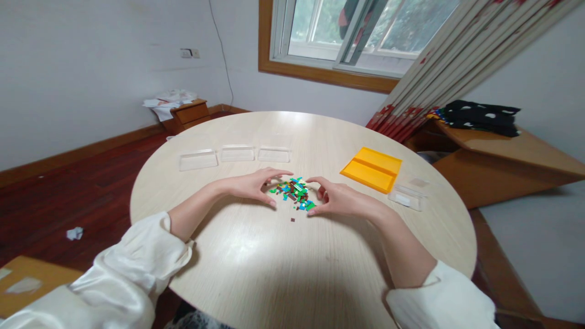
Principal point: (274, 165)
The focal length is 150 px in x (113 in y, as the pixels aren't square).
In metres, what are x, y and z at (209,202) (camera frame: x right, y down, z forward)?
(-0.110, 0.083, 0.246)

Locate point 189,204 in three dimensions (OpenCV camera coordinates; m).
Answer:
(-0.137, 0.081, 0.233)

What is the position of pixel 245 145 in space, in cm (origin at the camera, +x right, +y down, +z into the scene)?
(-9.4, -8.6, 47.0)

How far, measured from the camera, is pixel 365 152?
491mm

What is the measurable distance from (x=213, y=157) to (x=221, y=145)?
0.231 ft

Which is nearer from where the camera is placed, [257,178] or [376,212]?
[376,212]

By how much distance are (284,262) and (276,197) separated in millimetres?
146

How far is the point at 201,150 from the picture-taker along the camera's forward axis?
430 millimetres

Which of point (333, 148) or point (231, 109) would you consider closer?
point (333, 148)

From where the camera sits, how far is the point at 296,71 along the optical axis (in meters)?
1.40

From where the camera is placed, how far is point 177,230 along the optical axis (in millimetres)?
213

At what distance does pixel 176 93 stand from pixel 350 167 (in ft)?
5.94

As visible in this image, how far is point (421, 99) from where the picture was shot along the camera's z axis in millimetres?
1207

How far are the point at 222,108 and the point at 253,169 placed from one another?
97.15 inches

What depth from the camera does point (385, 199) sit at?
0.35m

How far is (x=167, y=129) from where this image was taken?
1.54 metres

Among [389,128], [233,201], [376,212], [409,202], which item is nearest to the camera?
[376,212]

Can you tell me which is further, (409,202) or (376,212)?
(409,202)

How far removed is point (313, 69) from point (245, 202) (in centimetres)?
168.2

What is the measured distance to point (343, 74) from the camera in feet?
4.22

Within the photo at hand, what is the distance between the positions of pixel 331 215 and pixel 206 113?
1903 millimetres

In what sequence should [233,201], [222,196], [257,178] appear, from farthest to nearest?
1. [233,201]
2. [257,178]
3. [222,196]

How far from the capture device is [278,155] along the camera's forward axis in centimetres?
44.6
